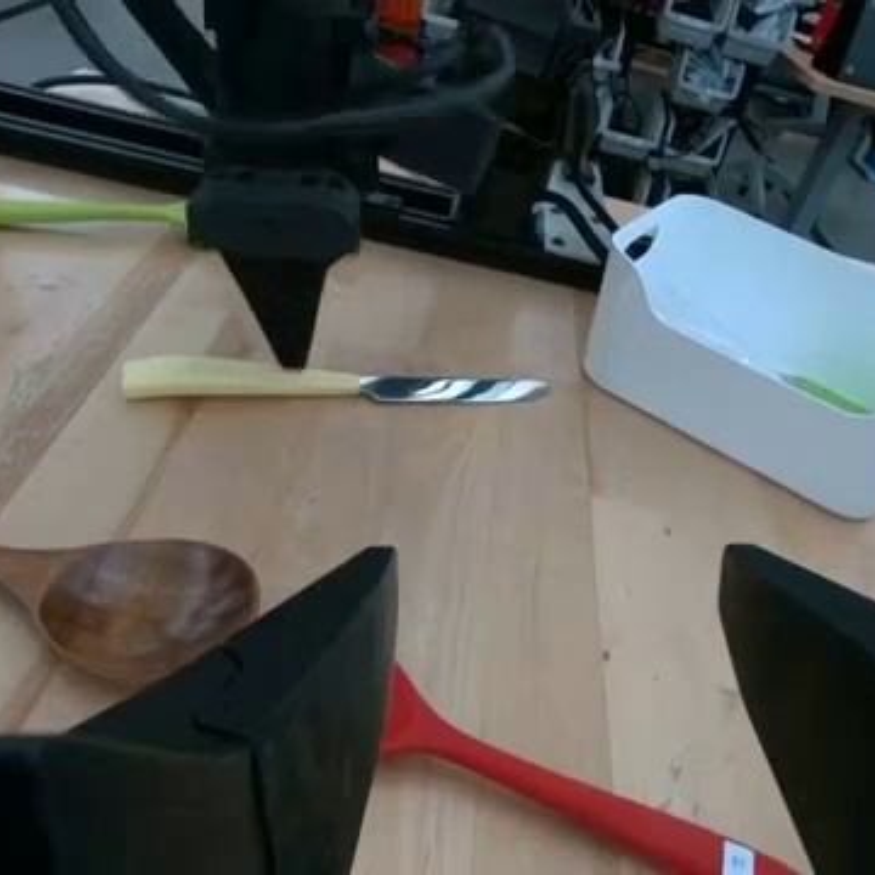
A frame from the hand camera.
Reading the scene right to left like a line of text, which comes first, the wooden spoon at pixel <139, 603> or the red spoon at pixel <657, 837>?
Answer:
The red spoon.
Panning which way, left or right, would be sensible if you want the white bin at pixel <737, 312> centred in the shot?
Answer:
Right.
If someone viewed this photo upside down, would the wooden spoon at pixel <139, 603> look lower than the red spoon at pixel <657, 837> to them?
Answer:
Yes.
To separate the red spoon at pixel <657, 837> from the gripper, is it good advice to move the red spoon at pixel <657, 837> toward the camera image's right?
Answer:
Yes.
